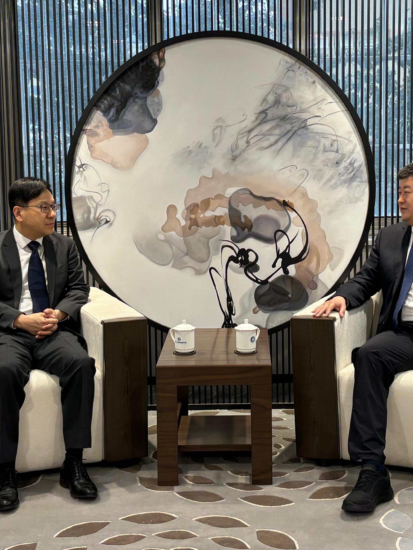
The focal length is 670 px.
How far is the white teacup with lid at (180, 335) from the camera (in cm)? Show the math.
Endpoints: (182, 319), (182, 354)
Physical size ≈ 13.6 cm
Size in the image = 354 - 319 = 35 px
Distance = focal length × physical size / size in the image = 670 × 13.6 / 35 = 260.3 cm
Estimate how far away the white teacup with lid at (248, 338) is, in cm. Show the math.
Endpoints: (246, 318), (246, 354)
Physical size ≈ 13.6 cm
Size in the image = 354 - 318 = 36 px
Distance = focal length × physical size / size in the image = 670 × 13.6 / 36 = 253.1 cm
